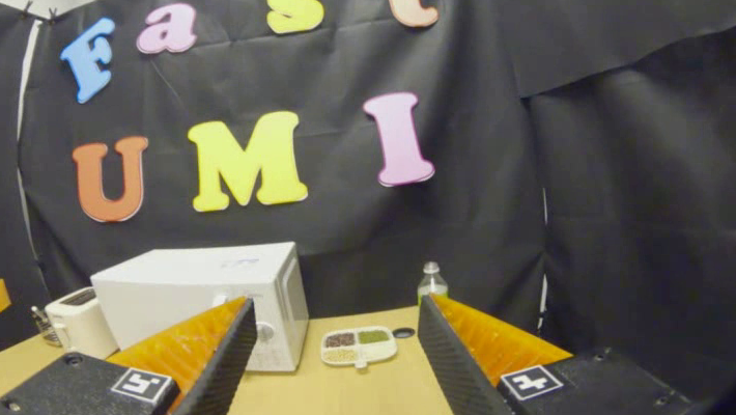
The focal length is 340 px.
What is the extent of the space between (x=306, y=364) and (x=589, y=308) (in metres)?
0.769

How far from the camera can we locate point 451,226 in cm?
97.6

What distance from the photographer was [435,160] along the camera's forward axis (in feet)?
3.092

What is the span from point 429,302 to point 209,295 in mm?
476

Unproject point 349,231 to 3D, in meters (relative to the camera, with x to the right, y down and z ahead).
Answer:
(-0.049, 0.077, 0.909)

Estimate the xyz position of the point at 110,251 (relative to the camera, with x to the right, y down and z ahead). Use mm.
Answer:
(-820, 194, 828)

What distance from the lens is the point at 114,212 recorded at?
2.695ft

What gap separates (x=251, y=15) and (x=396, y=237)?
2.982ft

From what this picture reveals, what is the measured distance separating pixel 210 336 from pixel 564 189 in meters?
0.975

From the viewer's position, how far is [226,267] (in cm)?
59.5

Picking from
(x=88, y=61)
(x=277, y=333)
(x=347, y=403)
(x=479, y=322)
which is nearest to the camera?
(x=479, y=322)

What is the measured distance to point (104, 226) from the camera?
32.47 inches

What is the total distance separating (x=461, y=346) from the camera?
0.112m

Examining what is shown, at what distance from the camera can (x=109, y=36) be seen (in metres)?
0.752

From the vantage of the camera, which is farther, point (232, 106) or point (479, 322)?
point (232, 106)

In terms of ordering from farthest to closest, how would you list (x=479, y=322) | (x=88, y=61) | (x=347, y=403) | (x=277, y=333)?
1. (x=88, y=61)
2. (x=277, y=333)
3. (x=347, y=403)
4. (x=479, y=322)

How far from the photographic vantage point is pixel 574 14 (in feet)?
1.922

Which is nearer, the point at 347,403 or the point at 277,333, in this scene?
the point at 347,403

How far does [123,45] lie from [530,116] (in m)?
1.399

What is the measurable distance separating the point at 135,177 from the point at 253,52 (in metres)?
0.581

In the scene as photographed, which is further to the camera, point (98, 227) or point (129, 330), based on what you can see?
point (98, 227)

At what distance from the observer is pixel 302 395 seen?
19.57 inches

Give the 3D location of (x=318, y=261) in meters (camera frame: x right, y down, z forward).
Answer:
(-0.135, 0.177, 0.917)
